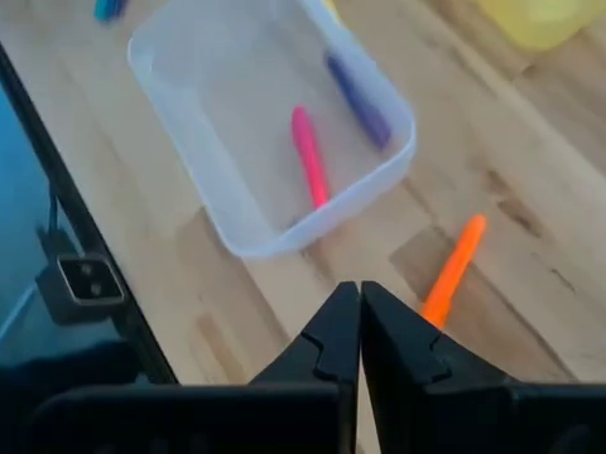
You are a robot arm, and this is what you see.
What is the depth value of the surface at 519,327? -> 0.238m
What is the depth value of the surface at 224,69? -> 0.336m
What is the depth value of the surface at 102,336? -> 0.339m
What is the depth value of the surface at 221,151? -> 0.324m
